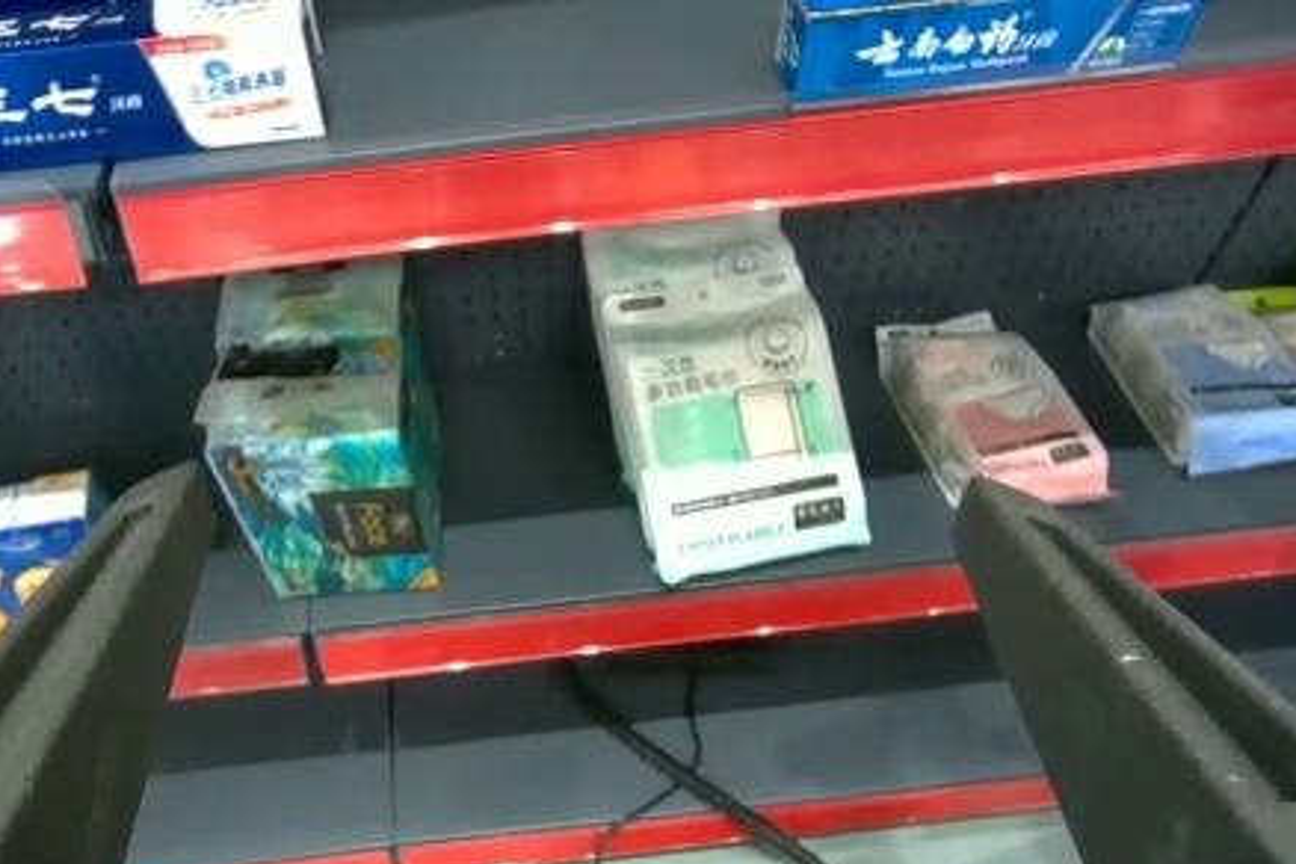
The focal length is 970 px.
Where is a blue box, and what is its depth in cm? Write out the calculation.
Location: (862, 48)
Opposite edges: (779, 51), (1179, 51)
Span in the image = 1179 − 779 = 400 px
True span ≈ 18.2 cm
Distance = focal length × true span / span in the image = 970 × 18.2 / 400 = 44.1 cm
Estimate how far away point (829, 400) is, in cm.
76.6
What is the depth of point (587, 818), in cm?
105.4
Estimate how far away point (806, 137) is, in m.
0.445
